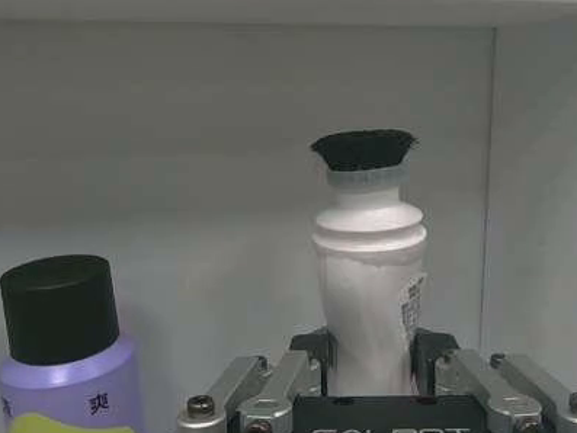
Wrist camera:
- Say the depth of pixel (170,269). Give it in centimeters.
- Roughly 24.9cm from the viewpoint.
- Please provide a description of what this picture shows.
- A gripper holds a white bottle topped with a dark brush, while a purple bottle with a black cap stands to the left against a plain, pale background.
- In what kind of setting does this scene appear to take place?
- Inside a plain, pale shelf compartment
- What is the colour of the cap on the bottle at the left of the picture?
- The cap is black.
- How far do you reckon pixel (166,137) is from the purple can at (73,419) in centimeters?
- I'd say 11.1cm.
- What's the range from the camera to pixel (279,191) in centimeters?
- Roughly 25.2cm from the viewpoint.
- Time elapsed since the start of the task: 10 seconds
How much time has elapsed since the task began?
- 10 seconds
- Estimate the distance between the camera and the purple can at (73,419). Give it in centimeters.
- Estimated at 17.9cm.
